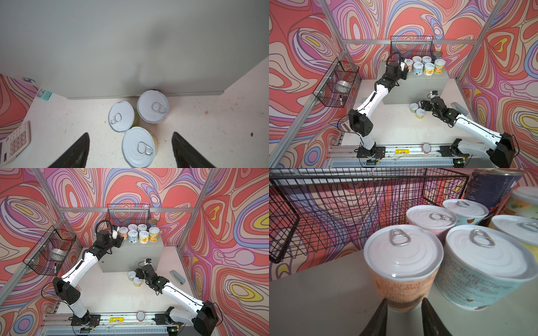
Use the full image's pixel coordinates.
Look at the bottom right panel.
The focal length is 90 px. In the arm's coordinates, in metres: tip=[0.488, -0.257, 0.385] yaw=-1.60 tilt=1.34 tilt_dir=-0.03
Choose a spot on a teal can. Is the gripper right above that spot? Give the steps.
Teal can: pixel (484, 270)
Where the gripper would land: (403, 304)
Offset right in the image ≈ 0.064 m
Offset up in the image ≈ 0.009 m
Image right, in the arm's axes = (cos(yaw), sin(yaw)) = (cos(-1.60), sin(-1.60)) = (-0.029, -1.000)
Image up, in the arm's axes = (-sin(yaw), cos(yaw)) = (1.000, -0.029)
Move = offset right * image right + offset up * image up = 0.064 * (-0.029, -1.000) + 0.009 * (1.000, -0.029) = (0.007, -0.064) m
New position = tip + move = (0.488, -0.257) + (0.007, -0.064) = (0.495, -0.321) m
Length of the move = sqrt(0.007^2 + (-0.064)^2) = 0.064 m
Lined up (within 0.02 m)? 0.064 >= 0.02, so no
